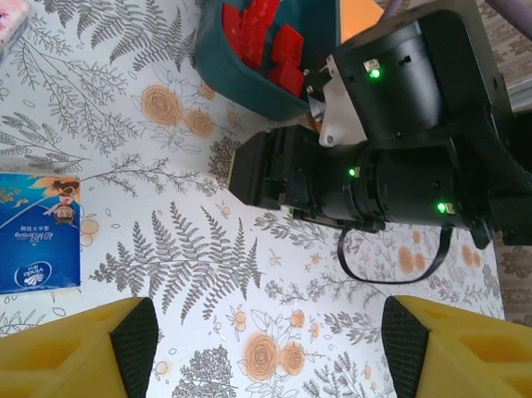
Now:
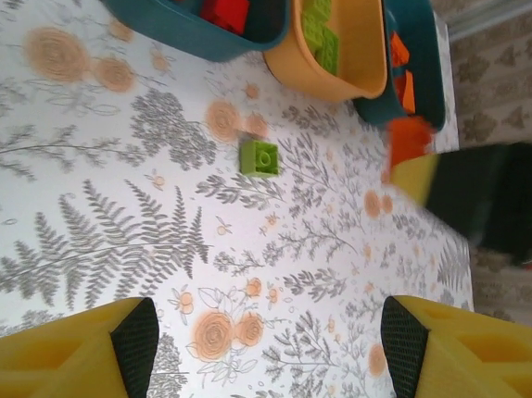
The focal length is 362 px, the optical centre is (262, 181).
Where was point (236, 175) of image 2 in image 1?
[287, 215]
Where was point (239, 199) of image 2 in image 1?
[288, 236]
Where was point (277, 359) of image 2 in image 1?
[316, 394]
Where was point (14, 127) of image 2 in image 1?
[127, 154]
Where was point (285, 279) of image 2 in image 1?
[325, 316]
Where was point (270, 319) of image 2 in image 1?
[311, 352]
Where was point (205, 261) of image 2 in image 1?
[258, 286]
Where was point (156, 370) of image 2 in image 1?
[210, 378]
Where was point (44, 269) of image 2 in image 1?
[134, 269]
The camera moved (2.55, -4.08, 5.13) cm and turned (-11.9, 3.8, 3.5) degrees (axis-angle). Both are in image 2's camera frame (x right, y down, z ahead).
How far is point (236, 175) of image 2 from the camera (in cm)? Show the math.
In image 1: (287, 215)
Lens distortion: small
With the camera's turn undone = (287, 215) rotated by (11.9, -3.8, -3.5) degrees = (263, 139)
Shift in y = 139 - 175 = -36 px
Pixels from centre = 139 - 181 = -42 px
Depth = (focal length × move down - pixels from centre × move ahead) / shift = (362 × (-4.08) - (-42) × 5.13) / (-36) = (-1476.96 - (-215.46)) / (-36) = -1261.5 / (-36) = 35.0 cm
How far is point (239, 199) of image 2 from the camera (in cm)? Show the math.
In image 1: (288, 236)
Lens distortion: small
With the camera's turn undone = (288, 236) rotated by (11.9, -3.8, -3.5) degrees = (265, 159)
Shift in y = 159 - 199 = -40 px
Pixels from centre = 159 - 181 = -22 px
Depth = (focal length × move down - pixels from centre × move ahead) / shift = (362 × (-4.08) - (-22) × 5.13) / (-40) = (-1476.96 - (-112.86)) / (-40) = -1364.1 / (-40) = 34.1 cm
